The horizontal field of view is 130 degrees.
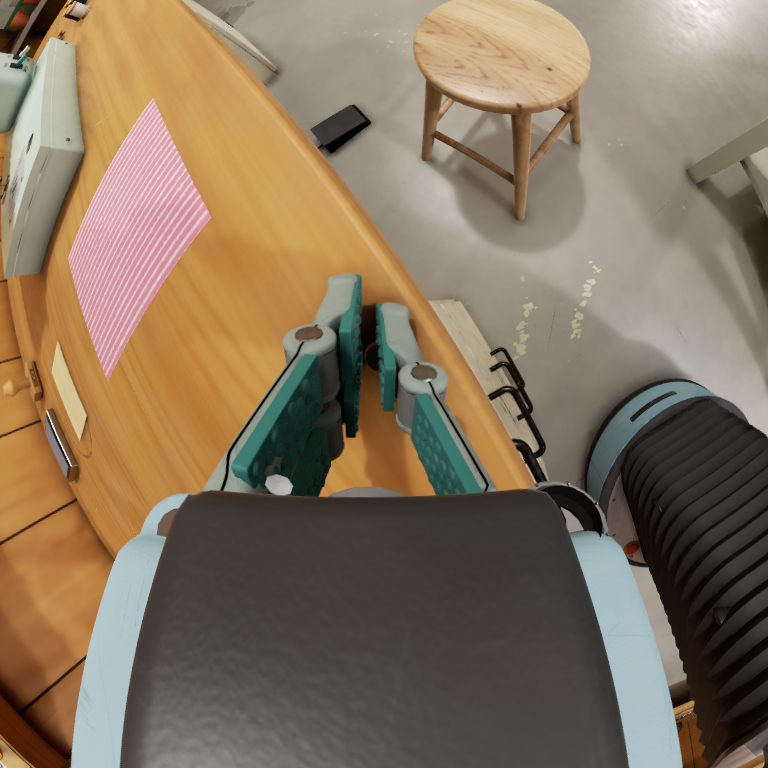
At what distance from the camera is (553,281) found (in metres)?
0.786

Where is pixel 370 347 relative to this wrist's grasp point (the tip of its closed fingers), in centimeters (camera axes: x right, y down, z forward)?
(0.0, 0.0, 1.9)

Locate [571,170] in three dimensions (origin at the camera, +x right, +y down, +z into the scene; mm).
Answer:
(503, -573, 684)

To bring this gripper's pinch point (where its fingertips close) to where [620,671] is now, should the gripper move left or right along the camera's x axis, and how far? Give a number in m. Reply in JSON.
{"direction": "right", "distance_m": 0.035}

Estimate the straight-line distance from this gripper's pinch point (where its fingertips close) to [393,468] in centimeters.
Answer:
7.1

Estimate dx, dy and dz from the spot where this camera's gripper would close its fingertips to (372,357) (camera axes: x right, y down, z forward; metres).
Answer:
(0.001, 0.005, 0.020)

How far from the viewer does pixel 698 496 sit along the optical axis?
1.160ft

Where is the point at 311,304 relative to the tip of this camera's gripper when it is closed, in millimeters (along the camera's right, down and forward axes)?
(-30, -22, 28)

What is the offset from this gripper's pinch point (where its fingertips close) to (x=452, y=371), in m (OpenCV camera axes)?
(0.036, 0.011, 0.016)

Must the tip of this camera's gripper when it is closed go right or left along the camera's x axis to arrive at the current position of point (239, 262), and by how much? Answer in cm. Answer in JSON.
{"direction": "left", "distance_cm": 7.4}

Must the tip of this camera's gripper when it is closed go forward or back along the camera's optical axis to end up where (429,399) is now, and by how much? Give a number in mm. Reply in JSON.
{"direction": "back", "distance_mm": 41}

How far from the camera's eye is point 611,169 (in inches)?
25.31

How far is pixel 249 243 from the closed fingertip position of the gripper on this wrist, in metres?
0.094

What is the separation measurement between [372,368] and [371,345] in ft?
0.034

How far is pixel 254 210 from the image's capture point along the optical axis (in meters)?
0.156

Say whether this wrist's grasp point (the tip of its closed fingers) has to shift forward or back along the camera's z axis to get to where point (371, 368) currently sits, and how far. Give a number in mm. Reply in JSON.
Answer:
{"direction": "forward", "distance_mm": 21}

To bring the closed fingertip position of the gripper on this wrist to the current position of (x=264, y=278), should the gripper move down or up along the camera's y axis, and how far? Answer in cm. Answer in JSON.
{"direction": "up", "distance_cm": 3.9}

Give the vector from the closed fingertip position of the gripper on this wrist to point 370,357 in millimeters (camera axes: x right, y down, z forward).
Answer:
(0, 5, 20)
